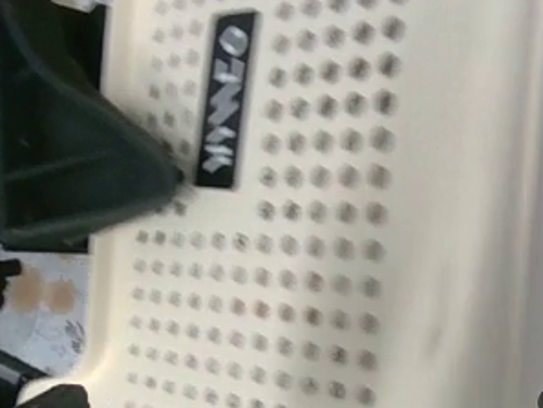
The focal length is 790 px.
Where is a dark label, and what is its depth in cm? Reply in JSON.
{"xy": [229, 63], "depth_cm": 23.4}
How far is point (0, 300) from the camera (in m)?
0.423
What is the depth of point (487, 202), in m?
0.169
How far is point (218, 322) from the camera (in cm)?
23.3
